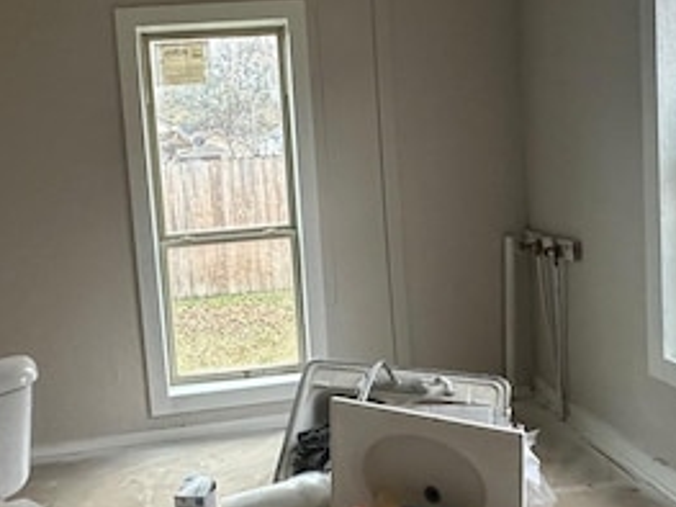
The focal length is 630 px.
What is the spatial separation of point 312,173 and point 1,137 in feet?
4.32

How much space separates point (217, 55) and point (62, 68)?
65 cm

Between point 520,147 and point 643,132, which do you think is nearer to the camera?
point 643,132

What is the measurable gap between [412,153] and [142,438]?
1731mm

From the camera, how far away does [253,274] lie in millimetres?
2860

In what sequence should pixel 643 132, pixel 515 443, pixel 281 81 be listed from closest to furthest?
pixel 515 443 < pixel 643 132 < pixel 281 81

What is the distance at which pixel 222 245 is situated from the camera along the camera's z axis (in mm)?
2801

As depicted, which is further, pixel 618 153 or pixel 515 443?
pixel 618 153

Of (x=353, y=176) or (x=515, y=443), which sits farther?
(x=353, y=176)

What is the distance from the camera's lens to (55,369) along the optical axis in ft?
8.73

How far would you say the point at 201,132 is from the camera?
8.91ft

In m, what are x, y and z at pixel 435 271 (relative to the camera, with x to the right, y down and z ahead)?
(0.42, 0.06, 2.94)

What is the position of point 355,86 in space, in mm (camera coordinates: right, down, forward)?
(61, -746, 2728)

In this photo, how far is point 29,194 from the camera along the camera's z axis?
8.32 ft

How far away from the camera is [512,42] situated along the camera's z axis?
9.34ft

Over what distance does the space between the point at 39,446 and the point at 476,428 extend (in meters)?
1.90

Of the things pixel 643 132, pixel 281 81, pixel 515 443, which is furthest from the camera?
pixel 281 81

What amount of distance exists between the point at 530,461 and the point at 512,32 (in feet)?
5.94

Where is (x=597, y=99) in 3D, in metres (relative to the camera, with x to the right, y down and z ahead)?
(0.93, -0.58, 2.35)

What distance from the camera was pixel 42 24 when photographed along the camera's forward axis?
2436 mm

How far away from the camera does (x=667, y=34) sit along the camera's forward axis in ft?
6.57

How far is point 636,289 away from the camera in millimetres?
2303

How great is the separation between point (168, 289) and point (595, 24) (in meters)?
2.01
